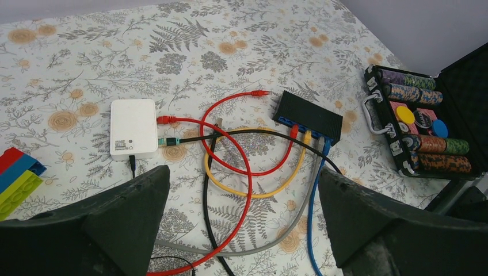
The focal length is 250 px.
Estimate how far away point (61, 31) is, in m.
0.477
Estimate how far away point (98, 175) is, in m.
0.371
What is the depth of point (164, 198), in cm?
14.3
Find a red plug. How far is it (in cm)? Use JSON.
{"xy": [256, 93], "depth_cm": 51.5}
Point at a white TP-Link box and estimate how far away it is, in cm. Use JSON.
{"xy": [133, 112], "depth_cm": 41.0}
